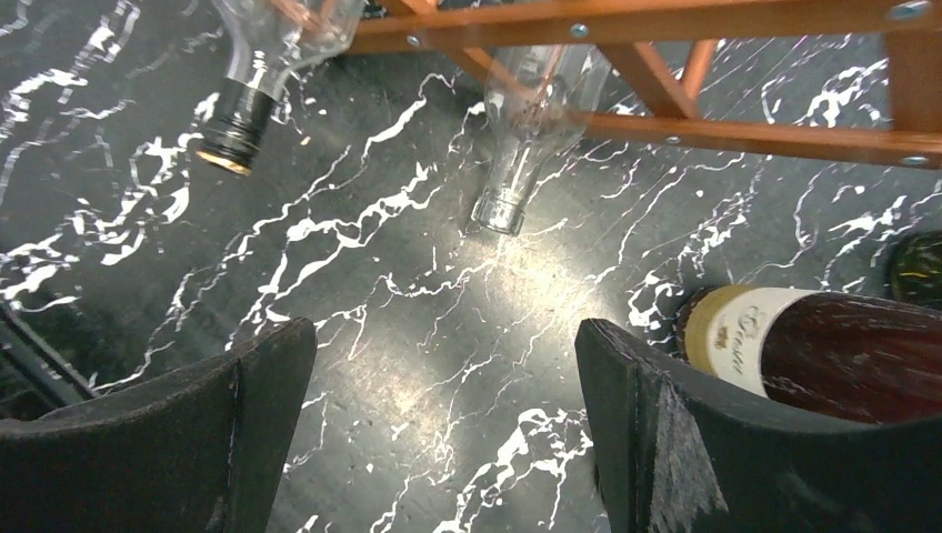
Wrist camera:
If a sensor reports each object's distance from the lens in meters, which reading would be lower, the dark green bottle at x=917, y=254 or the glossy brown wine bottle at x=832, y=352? The glossy brown wine bottle.
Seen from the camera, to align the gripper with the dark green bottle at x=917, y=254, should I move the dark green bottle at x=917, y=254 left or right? Left.
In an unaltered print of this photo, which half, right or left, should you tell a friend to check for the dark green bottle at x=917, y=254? Right.
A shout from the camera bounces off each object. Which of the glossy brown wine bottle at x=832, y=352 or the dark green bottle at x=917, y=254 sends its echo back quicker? The glossy brown wine bottle.
